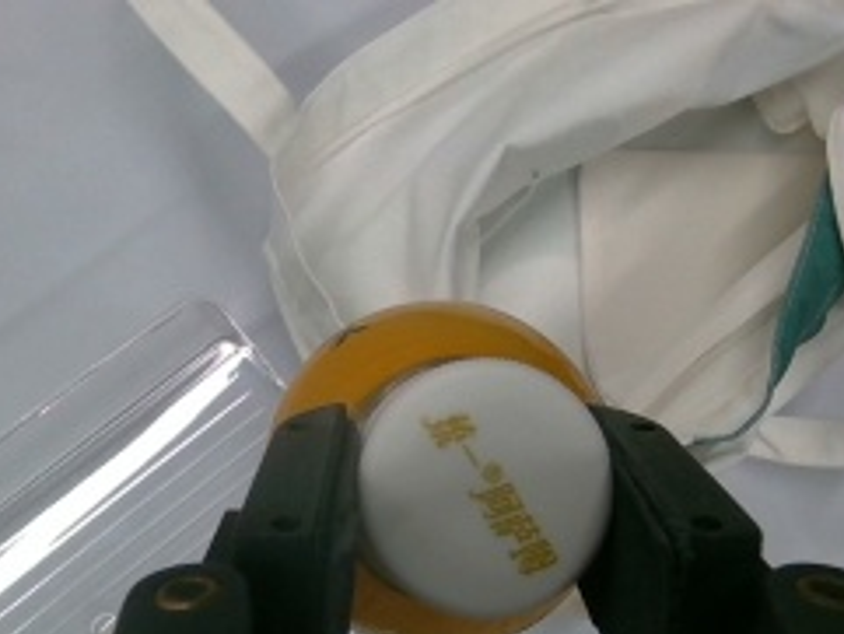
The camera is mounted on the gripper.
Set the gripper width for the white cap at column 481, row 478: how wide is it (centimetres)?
The white cap at column 481, row 478: about 3 centimetres.

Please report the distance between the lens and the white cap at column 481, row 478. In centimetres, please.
About 9 centimetres.

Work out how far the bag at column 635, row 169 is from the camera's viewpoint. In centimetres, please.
I'd say 37 centimetres.

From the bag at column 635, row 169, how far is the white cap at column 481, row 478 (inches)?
Best guess: 13 inches.

